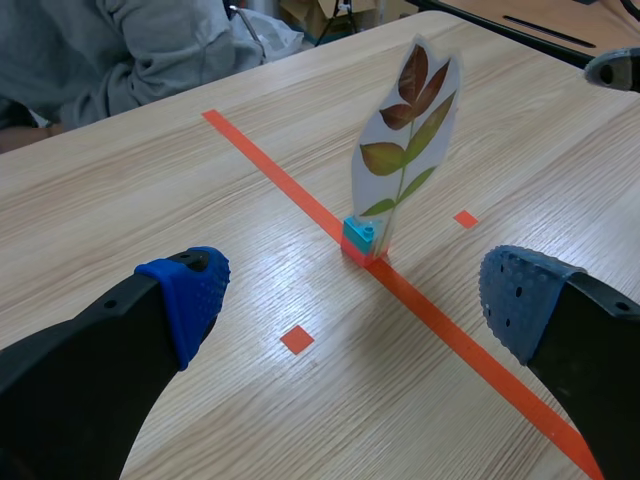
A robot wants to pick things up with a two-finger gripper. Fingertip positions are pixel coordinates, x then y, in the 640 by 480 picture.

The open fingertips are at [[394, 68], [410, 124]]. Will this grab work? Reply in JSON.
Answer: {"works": true}

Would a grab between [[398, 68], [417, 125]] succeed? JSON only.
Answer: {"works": true}

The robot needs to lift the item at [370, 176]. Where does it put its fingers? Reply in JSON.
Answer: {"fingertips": [[358, 85], [491, 105]]}

